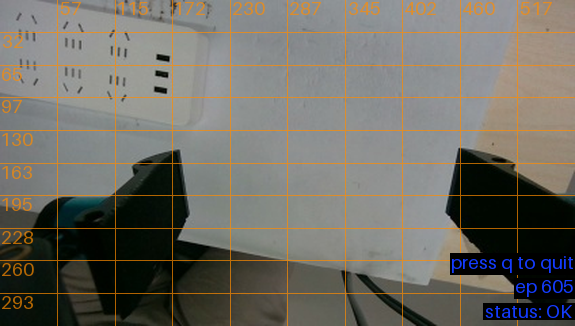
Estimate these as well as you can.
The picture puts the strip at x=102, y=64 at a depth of 26 centimetres.
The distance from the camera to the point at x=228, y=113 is 30 centimetres.
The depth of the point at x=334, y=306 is 105 centimetres.
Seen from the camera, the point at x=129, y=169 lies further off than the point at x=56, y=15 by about 6 centimetres.
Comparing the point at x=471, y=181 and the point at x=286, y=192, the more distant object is the point at x=286, y=192.
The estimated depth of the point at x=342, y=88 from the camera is 28 centimetres.
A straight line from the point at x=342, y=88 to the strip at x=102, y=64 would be 22 centimetres long.
